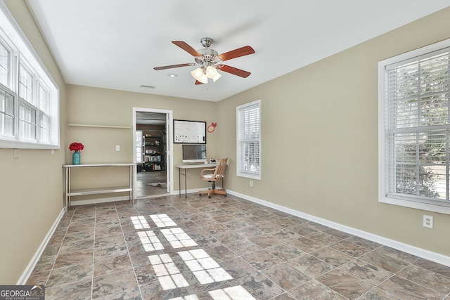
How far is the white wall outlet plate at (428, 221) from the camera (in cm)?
229.7
